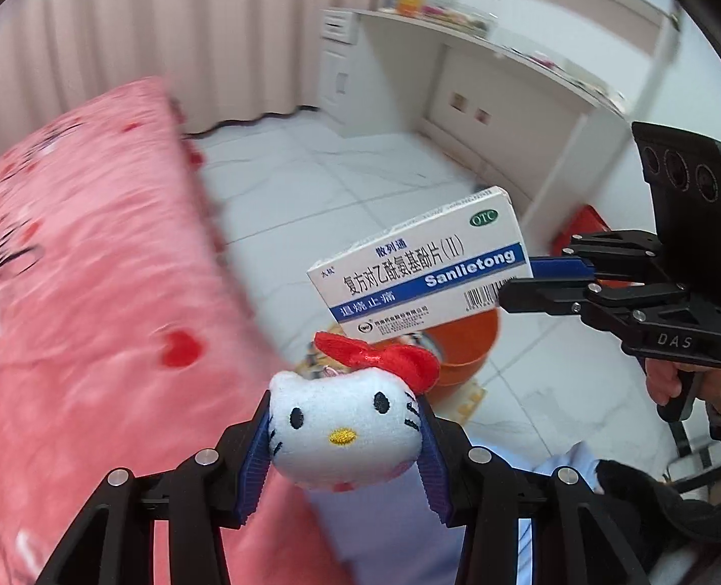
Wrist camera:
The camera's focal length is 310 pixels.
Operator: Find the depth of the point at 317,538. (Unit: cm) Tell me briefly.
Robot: The point at 317,538 appears at a camera distance of 17.2 cm.
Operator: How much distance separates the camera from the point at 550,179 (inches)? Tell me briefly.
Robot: The camera is separated from the point at 550,179 by 26.9 in.
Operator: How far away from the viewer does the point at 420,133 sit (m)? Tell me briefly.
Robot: In camera coordinates, the point at 420,133 has a depth of 1.687 m.
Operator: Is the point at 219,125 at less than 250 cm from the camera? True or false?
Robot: true
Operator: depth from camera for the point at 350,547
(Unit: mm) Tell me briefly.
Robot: The point at 350,547 has a depth from the camera of 165 mm.
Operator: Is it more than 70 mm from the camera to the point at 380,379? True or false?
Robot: true
